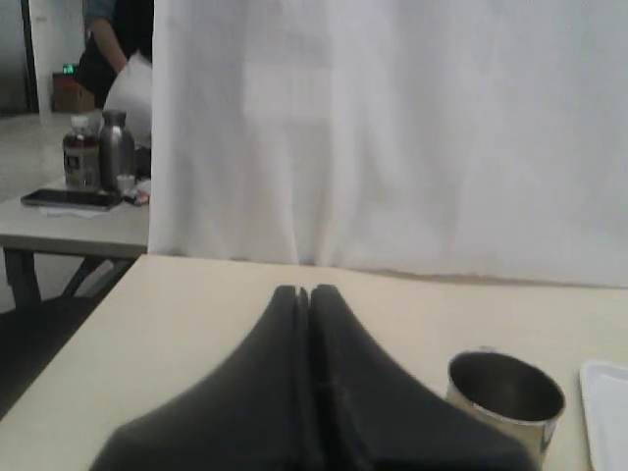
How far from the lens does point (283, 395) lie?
6.8 cm

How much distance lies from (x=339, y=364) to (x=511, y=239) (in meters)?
0.670

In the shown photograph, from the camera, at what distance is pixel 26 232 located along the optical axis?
79.0 centimetres

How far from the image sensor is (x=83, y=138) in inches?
38.28

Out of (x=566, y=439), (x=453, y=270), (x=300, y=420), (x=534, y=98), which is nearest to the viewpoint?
(x=300, y=420)

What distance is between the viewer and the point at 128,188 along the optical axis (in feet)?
3.291

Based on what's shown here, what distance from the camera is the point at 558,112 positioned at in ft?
2.095

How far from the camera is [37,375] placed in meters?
0.479

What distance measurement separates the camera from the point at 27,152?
3491 mm

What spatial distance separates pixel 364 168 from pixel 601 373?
361 mm

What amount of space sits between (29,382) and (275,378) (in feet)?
1.617

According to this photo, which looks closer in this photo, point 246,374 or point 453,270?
point 246,374

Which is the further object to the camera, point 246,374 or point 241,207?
point 241,207

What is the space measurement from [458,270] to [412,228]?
9.4cm

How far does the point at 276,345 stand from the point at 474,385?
35.5 centimetres

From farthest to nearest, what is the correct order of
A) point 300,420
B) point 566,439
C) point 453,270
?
point 453,270 → point 566,439 → point 300,420

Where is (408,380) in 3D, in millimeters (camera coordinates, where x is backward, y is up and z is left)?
(-76, -26, -15)

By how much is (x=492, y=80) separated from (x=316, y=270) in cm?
34.9

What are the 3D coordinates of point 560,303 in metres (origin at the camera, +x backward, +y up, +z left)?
(-0.652, -0.121, -0.332)

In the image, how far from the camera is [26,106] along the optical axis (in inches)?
185.75

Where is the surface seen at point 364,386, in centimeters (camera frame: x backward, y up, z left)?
(-7.2, -2.6, -0.8)

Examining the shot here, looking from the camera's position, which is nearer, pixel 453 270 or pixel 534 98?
pixel 534 98

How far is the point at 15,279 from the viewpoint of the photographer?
0.860 meters
